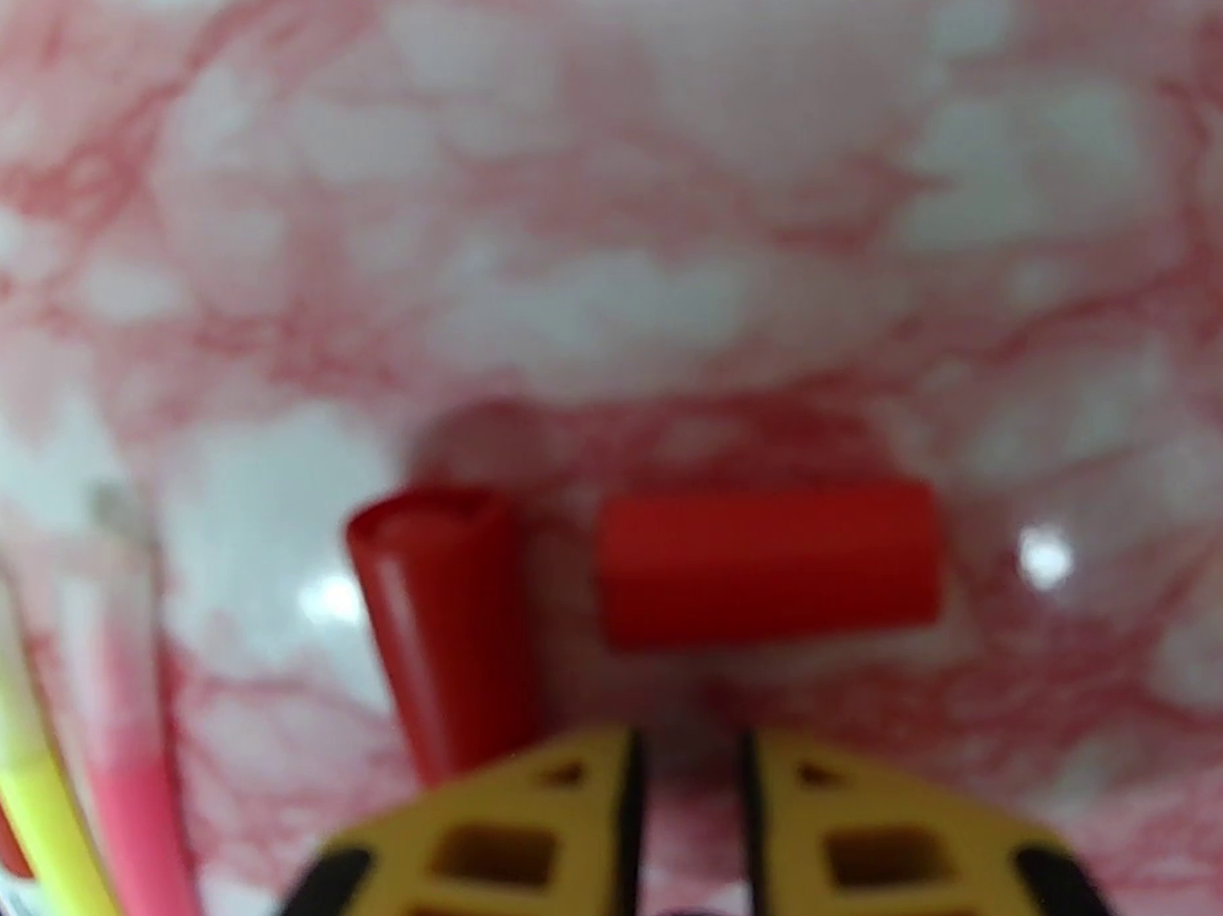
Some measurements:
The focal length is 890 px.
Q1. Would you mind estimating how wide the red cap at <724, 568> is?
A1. roughly 1.3 cm

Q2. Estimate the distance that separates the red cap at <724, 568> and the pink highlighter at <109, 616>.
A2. About 8.8 cm.

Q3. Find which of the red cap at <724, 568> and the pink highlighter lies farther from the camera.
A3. The pink highlighter is more distant.

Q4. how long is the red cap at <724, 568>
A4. Probably 3.0 cm.

